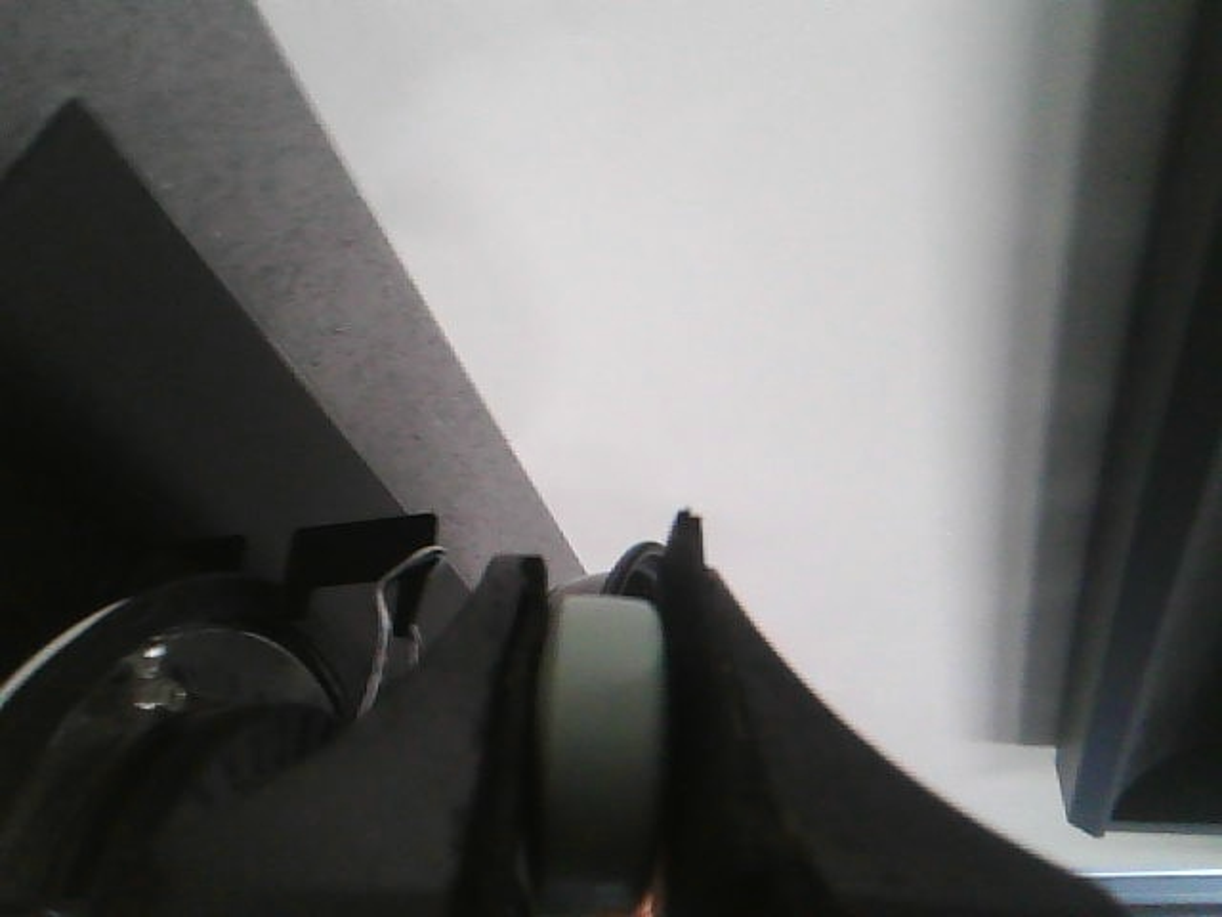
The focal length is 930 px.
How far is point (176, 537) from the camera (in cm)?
27.1
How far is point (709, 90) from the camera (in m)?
0.342
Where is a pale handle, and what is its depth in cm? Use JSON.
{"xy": [602, 746], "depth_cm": 9.6}
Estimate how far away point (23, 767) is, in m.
0.201
